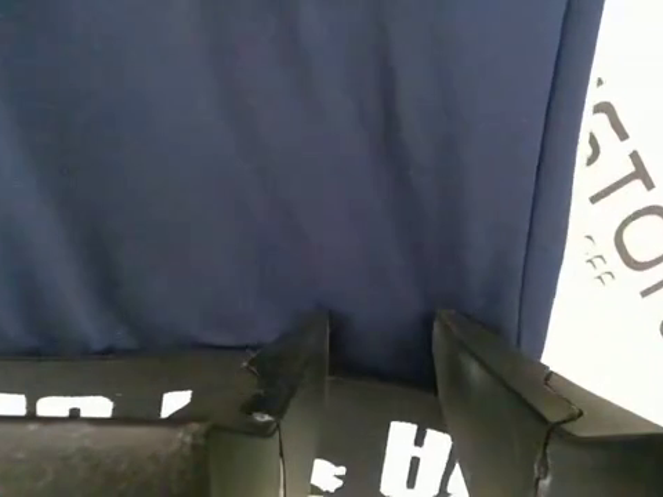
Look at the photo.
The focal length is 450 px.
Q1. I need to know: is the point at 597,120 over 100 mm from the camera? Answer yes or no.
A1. yes

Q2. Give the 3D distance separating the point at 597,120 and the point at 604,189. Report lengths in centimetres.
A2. 3.1

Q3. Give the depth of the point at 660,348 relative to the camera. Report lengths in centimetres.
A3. 20.4

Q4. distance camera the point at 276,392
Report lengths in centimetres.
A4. 6.5

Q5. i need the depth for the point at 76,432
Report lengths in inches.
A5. 1.4

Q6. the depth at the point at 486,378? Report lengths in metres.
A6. 0.075

